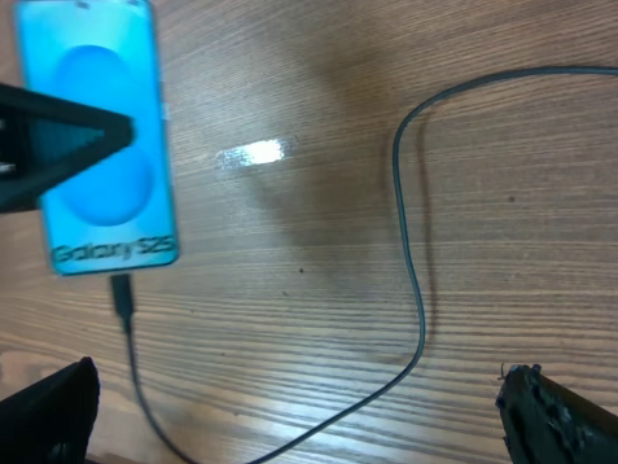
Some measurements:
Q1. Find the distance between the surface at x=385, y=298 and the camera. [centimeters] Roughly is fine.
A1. 32

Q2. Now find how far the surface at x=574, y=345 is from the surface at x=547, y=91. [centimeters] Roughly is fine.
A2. 16

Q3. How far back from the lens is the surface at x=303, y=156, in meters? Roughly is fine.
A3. 0.34

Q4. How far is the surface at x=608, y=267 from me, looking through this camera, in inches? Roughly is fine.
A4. 10

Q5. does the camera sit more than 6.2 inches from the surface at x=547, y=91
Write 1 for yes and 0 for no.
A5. 1

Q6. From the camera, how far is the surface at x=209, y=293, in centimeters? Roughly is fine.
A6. 41

